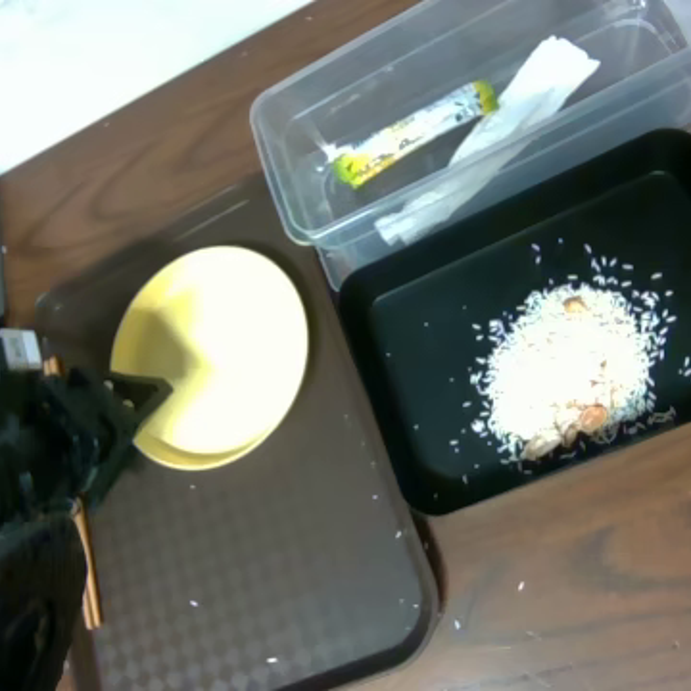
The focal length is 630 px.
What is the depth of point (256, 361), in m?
0.512
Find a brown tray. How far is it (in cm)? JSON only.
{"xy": [269, 594], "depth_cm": 46.0}
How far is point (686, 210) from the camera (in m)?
0.435
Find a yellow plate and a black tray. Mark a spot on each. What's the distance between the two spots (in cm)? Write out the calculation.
Yellow plate: at (210, 334), depth ≈ 53.3 cm
Black tray: at (642, 204), depth ≈ 44.6 cm
Difference in the image plane ≈ 34.6 cm
Depth difference = 53.3 - 44.6 = 8.7 cm
Total distance = √(difference in the image plane² + depth difference²) = √(34.6² + 8.7²) = 35.7 cm
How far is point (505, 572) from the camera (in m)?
0.415
